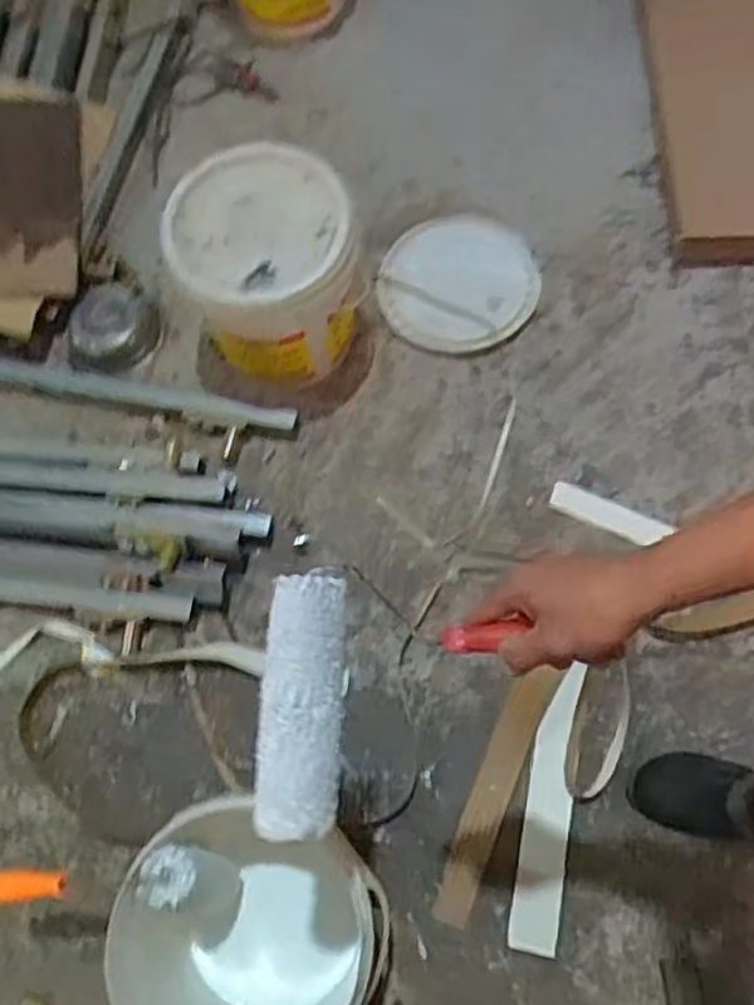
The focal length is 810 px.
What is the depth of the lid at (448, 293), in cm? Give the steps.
Edge pixels: (376, 284), (542, 284)
Physical span ≈ 29.4 cm
Apparent span = 542 - 376 = 166 px
Distance = focal length × physical span / apparent span = 810 × 29.4 / 166 = 143.5 cm
